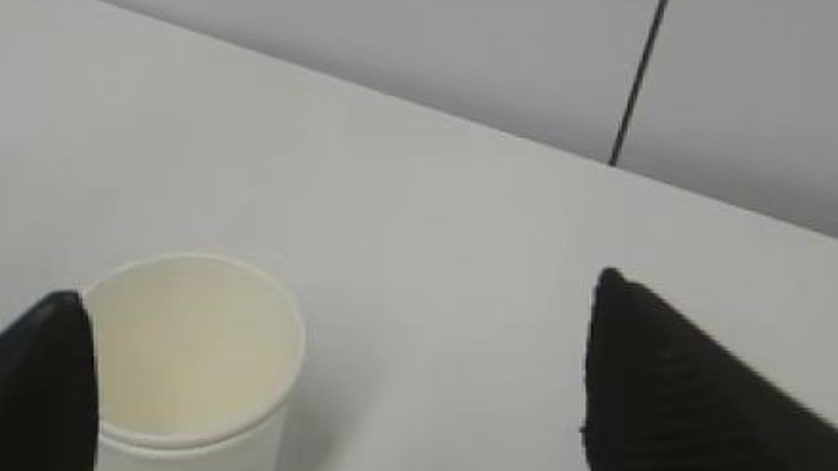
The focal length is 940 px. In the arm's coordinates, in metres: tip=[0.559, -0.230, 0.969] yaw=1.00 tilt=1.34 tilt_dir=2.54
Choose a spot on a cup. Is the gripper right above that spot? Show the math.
Cup: at (194, 408)
Spot straight below the gripper: below the image
Gap right in the image ≈ -0.022 m
Gap up in the image ≈ 0.119 m
Image right, in the arm's axes = (cos(yaw), sin(yaw)) = (cos(1.00), sin(1.00)) = (0.540, 0.841)
Image up, in the arm's axes = (-sin(yaw), cos(yaw)) = (-0.841, 0.540)
Move = gap right * image right + gap up * image up = -0.022 * (0.540, 0.841) + 0.119 * (-0.841, 0.540) = (-0.112, 0.046) m
New position = tip + move = (0.559, -0.230) + (-0.112, 0.046) = (0.447, -0.184) m
Length of the move = sqrt((-0.112)^2 + 0.046^2) = 0.121 m
Lined up (within 0.02 m)? 0.121 >= 0.02, so no
